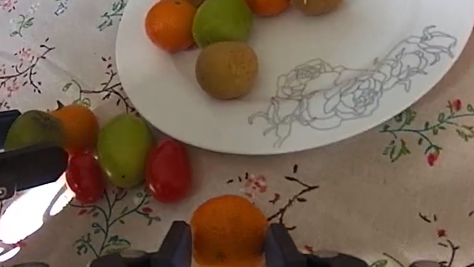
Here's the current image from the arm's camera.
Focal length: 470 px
I'm curious how wide the small orange at [170, 19] is. Answer in meters. Roughly is fine. -> About 0.03 m across.
Can you tell how far the white plate is from the camera (meters)? Roughly is fine. -> It's roughly 0.22 m from the lens.
